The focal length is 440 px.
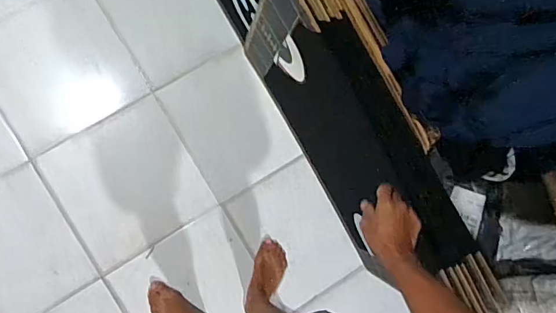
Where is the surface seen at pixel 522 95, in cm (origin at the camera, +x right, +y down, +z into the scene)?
(32.0, -8.0, 57.5)

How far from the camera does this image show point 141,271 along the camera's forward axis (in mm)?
1342

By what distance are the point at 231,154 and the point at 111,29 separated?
0.526 metres

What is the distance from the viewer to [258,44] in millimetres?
1214

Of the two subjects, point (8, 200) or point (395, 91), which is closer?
point (395, 91)

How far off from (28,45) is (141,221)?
2.011 feet

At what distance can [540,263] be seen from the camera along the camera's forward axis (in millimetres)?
1165

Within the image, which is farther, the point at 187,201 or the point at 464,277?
the point at 187,201

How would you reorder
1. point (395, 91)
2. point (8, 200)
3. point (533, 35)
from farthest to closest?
point (8, 200), point (395, 91), point (533, 35)

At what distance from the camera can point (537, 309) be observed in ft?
3.430

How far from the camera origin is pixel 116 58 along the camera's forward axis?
52.42 inches

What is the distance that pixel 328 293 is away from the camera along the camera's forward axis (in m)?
1.393

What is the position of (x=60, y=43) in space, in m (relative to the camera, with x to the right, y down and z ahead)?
(-0.641, -0.334, 1.298)

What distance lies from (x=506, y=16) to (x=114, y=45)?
3.665ft

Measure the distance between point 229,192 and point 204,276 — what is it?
0.267 metres

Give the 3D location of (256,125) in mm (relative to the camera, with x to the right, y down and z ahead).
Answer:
(-67, -97, 1384)

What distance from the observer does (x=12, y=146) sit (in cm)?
128.9

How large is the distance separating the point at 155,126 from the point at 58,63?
1.092 feet

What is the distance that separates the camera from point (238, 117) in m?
1.382

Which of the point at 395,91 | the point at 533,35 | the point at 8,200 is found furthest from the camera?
the point at 8,200

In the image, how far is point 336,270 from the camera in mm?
1390

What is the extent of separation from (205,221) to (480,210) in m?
0.801
